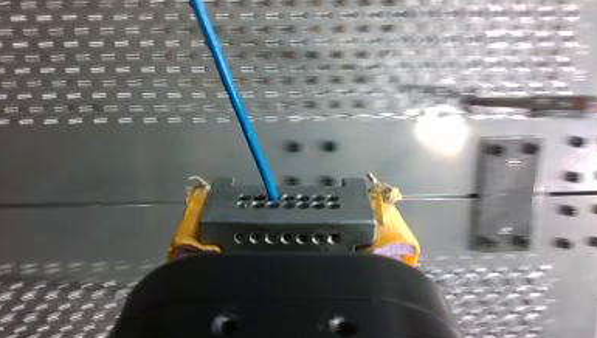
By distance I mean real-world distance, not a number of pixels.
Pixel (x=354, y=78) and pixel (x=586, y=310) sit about 31.6 cm from each other.
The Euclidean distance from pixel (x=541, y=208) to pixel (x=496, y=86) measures 12.0 cm.
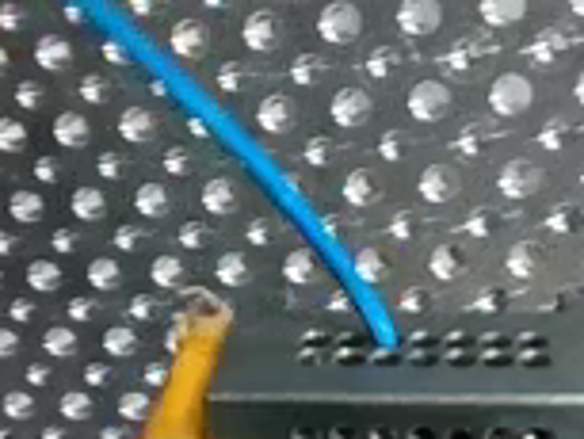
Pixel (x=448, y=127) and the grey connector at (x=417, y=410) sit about 17.5 cm from each other.
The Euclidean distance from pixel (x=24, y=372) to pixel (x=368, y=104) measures 14.1 cm.
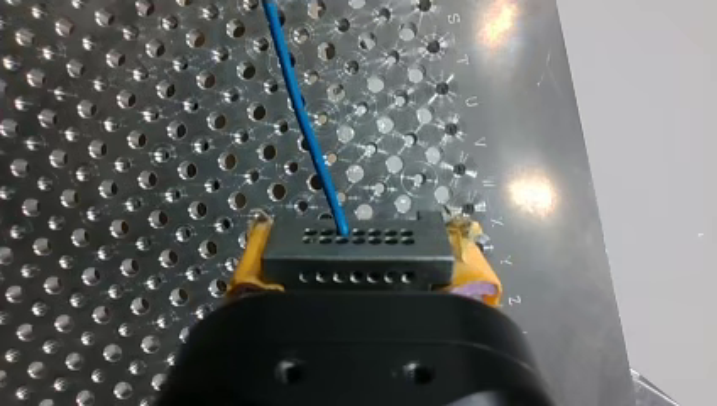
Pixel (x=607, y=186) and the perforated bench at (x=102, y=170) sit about 25.8 cm from each other.
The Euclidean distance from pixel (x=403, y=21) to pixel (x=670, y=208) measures 16.9 cm.
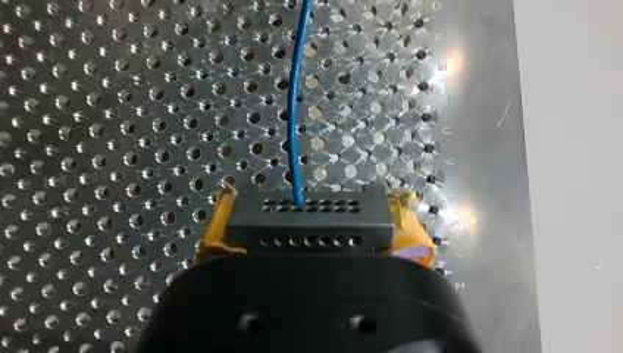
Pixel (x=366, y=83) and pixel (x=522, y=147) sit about 11.3 cm from each other.
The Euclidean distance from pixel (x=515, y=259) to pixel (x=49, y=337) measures 31.1 cm.
